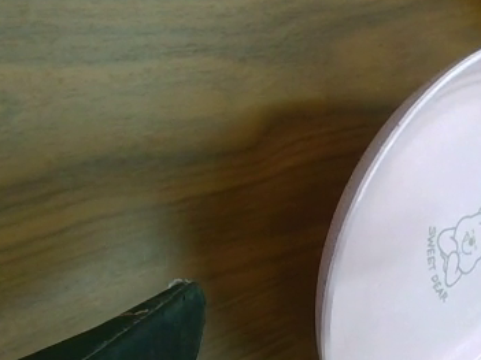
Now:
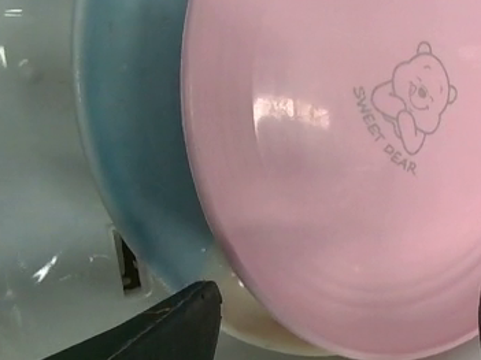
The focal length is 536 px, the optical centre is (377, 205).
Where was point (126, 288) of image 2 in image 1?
out of view
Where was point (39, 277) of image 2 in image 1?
out of view
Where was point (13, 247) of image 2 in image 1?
out of view
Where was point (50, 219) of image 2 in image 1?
out of view
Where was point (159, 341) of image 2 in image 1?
on the gripper
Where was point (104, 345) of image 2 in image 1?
on the gripper
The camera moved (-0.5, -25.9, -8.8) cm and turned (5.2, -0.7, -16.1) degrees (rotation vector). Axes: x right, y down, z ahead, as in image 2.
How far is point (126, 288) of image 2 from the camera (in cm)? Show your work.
Same point in image 1: out of view, so can't triangulate
Estimated depth: about 21.1 cm
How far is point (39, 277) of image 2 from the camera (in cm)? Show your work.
Same point in image 1: out of view, so can't triangulate
Estimated depth: about 19.3 cm
